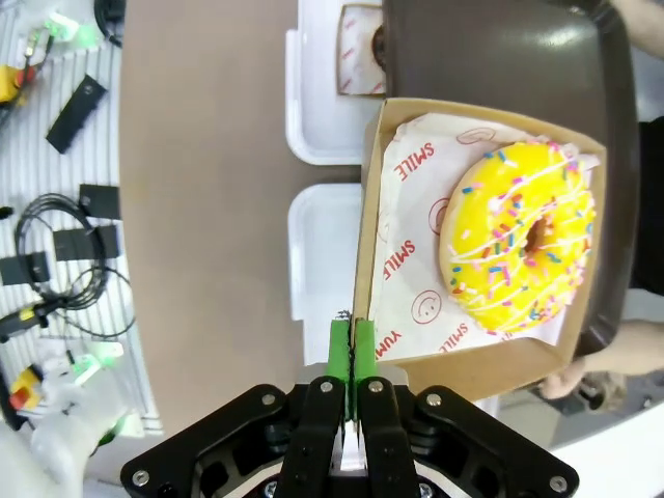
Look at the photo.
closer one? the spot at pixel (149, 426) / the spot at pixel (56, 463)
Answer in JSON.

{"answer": "spot at pixel (56, 463)"}

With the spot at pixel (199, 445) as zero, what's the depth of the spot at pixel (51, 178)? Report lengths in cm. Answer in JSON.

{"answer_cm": 49.8}

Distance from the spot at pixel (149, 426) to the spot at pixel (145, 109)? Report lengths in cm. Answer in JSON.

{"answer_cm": 66.2}

